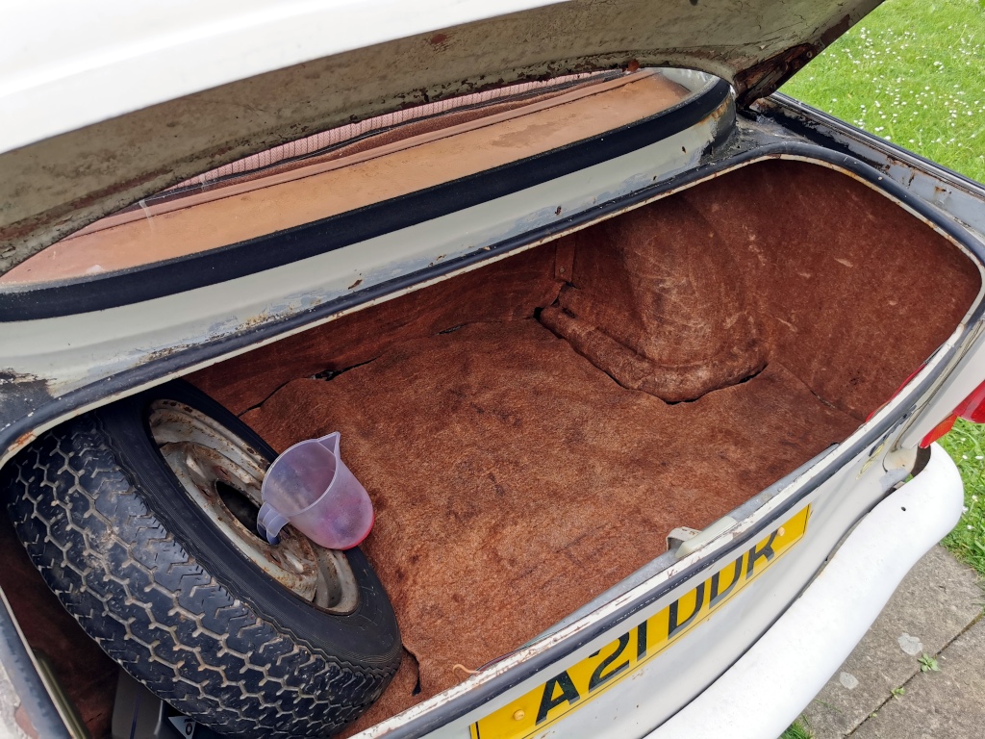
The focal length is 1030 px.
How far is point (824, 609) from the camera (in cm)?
120.1
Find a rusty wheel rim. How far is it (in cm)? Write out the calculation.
Location: (239, 504)
Edges: (152, 404), (344, 611)
Span in the image = √((344 − 152)² + (611 − 404)²) = 282 px
True span ≈ 34.0 cm
Depth = focal length × true span ÷ span in the image = 1030 × 34.0 ÷ 282 = 124.2 cm
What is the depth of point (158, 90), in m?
0.821
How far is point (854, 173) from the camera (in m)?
1.341
